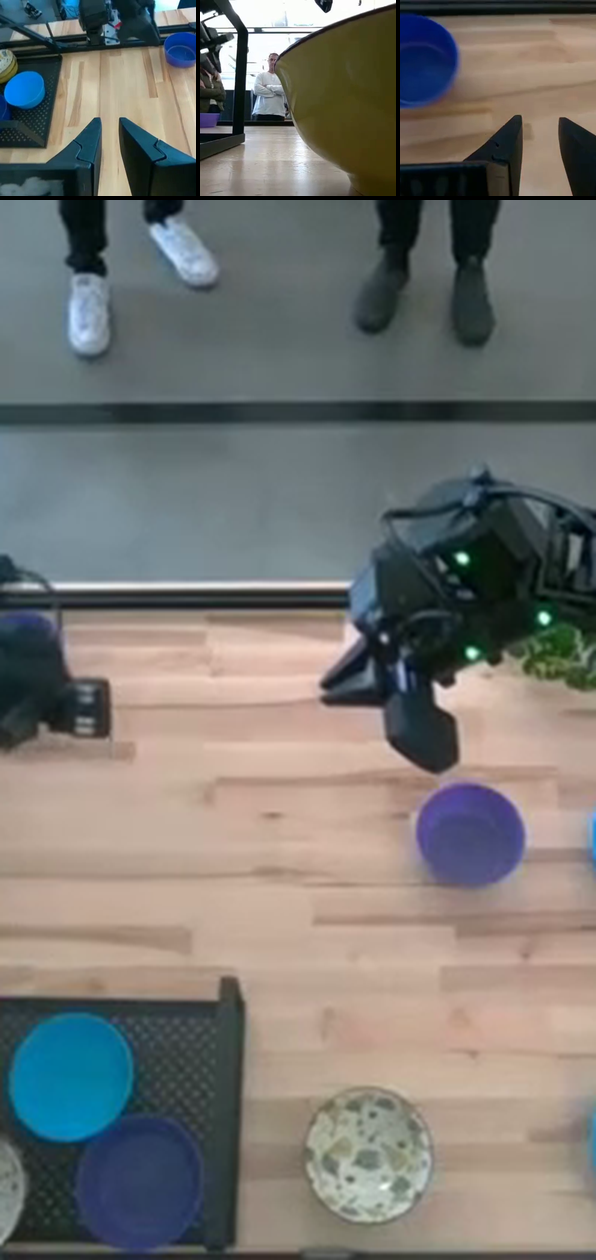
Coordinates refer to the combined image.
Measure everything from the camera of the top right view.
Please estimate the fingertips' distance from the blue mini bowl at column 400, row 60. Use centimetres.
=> 25cm in a straight line.
